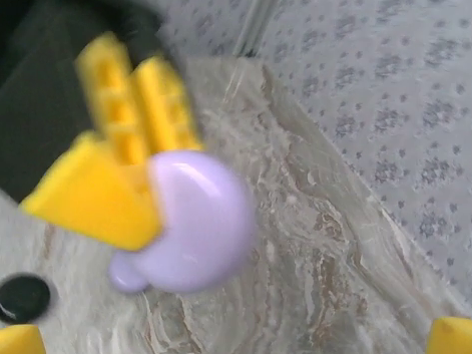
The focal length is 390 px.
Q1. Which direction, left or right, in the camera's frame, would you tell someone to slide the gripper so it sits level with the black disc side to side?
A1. Left

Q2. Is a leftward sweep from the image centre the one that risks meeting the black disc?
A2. Yes

